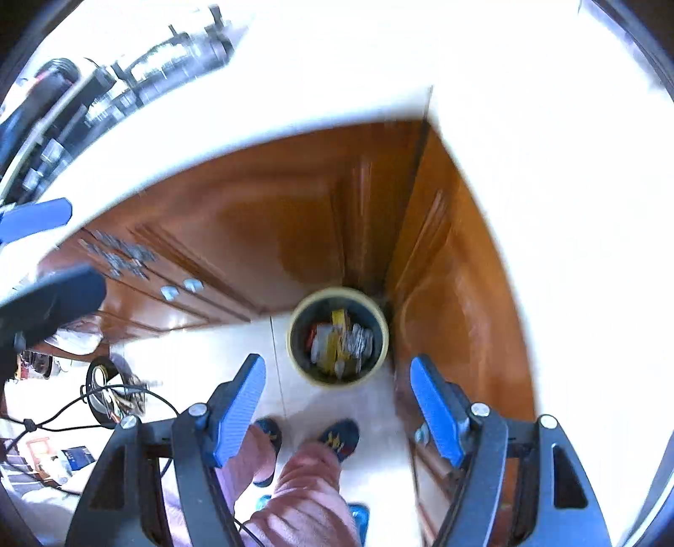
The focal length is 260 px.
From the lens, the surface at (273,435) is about 68 centimetres away.
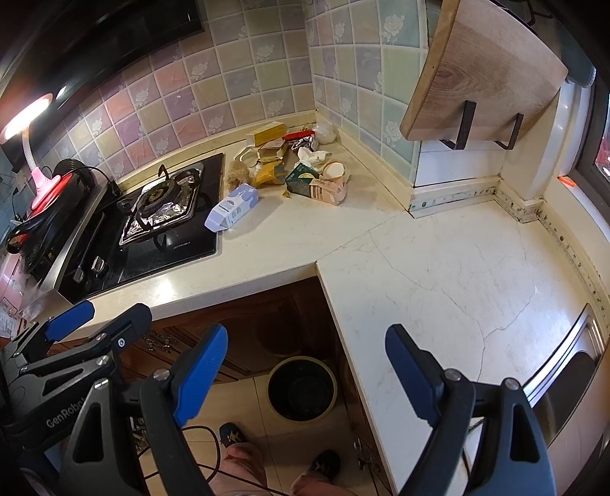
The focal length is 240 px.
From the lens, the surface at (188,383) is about 7 centimetres away.
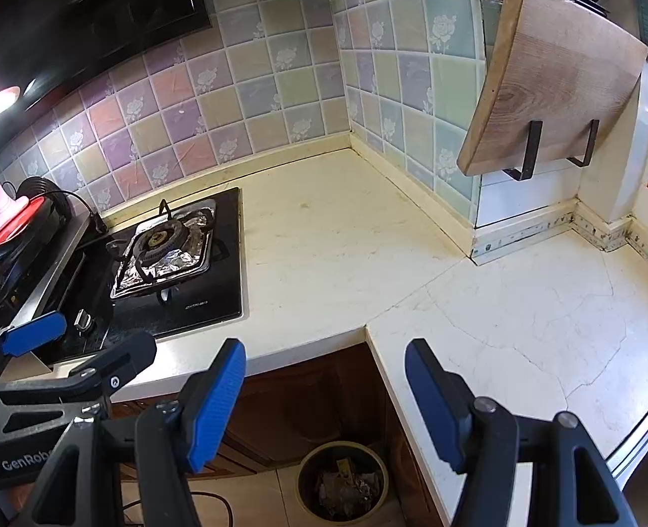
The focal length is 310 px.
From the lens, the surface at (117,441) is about 6 centimetres away.
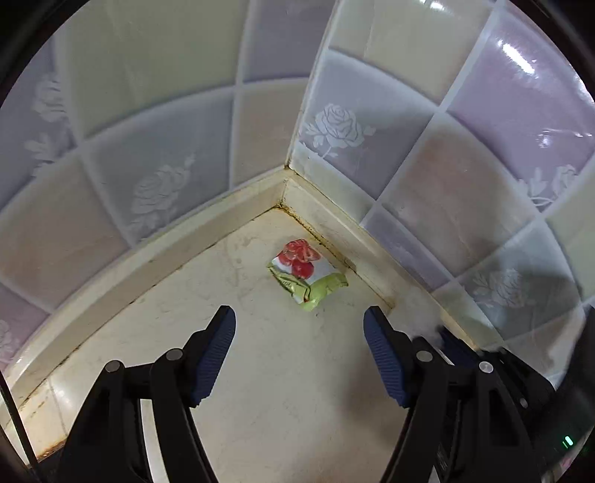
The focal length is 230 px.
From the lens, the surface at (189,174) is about 12 centimetres away.
